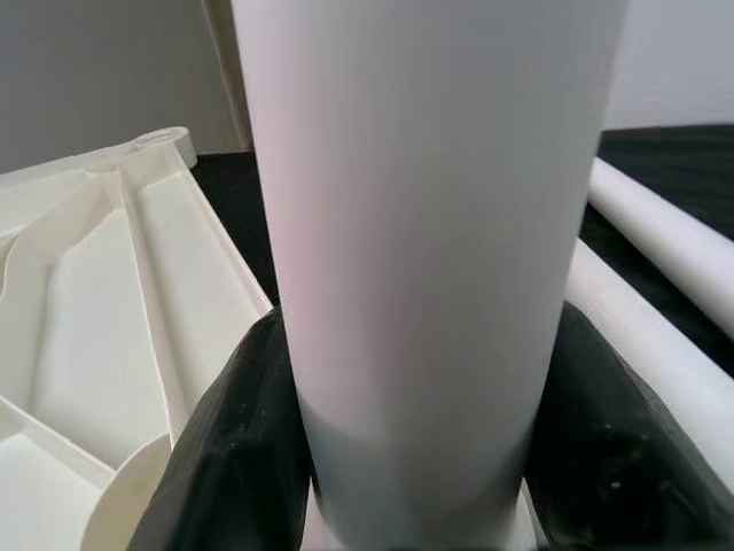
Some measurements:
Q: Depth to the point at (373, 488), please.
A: Approximately 0.063 meters.
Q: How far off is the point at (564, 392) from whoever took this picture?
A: Depth: 0.060 meters.
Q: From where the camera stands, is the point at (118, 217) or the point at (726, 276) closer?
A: It's the point at (726, 276).
